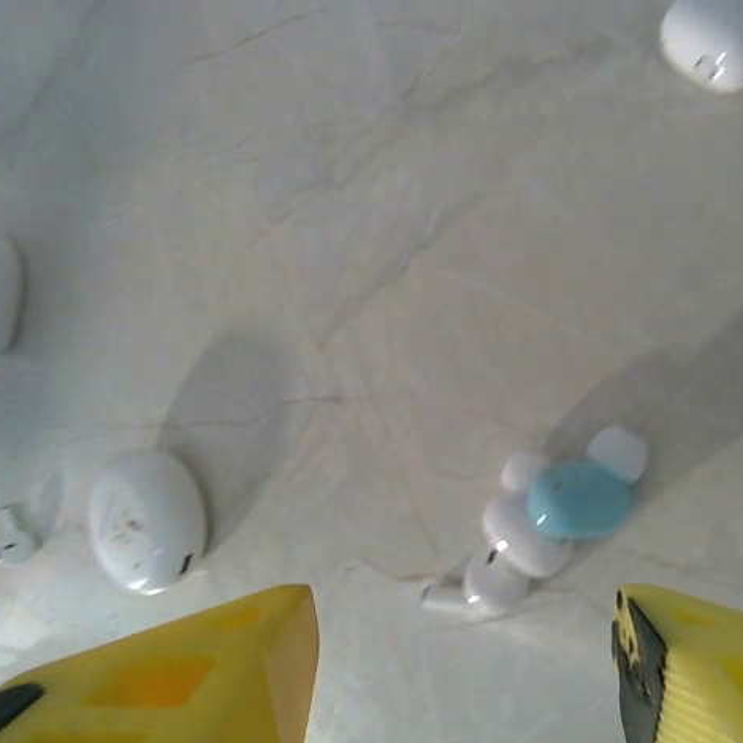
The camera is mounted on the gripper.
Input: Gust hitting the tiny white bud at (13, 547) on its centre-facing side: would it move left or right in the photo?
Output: left
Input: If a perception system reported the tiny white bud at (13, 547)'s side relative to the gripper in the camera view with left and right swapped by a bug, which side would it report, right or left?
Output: right
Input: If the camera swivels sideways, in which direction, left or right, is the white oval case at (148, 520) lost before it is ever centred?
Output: right
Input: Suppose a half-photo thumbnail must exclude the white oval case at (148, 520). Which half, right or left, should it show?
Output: right
